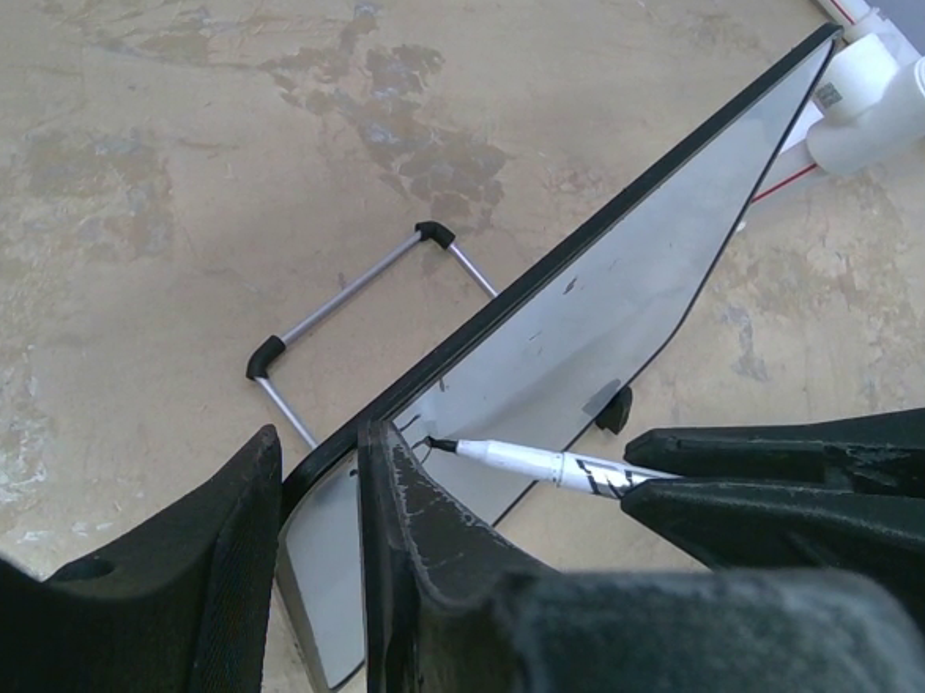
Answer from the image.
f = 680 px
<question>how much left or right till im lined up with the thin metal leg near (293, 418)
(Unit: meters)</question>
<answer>Left: 0.030 m</answer>
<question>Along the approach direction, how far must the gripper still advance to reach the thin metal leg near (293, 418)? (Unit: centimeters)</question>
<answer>11.9 cm</answer>
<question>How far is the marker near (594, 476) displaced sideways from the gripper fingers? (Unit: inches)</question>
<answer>Right: 2.7 in</answer>
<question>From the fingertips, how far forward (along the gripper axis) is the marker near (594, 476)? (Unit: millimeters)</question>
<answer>8 mm</answer>
